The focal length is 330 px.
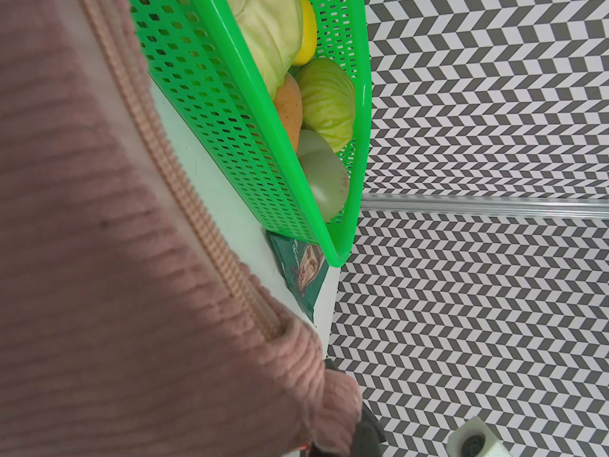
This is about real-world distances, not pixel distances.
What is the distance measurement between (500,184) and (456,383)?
43.8 centimetres

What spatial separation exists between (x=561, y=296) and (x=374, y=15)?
684mm

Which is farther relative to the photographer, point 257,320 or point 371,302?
point 371,302

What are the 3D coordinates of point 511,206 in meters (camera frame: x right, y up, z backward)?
(0.499, 0.048, -0.786)

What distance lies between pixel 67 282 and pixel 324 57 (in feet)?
1.27

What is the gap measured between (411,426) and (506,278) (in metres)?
0.39

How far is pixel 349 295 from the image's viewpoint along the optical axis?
33.52 inches

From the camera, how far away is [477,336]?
74.5 cm

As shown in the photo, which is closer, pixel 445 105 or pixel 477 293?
pixel 445 105

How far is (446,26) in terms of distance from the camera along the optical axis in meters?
0.46

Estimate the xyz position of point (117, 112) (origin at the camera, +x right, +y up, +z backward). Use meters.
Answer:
(-0.031, 0.018, -0.055)

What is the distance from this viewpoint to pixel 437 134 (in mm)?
644

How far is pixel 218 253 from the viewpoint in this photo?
0.212ft

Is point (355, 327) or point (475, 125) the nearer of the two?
point (475, 125)

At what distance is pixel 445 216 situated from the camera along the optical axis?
839 mm

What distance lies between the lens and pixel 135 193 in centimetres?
5.5

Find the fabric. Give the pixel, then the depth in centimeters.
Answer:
[30,240], 5.4 centimeters

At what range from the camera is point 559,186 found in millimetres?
722
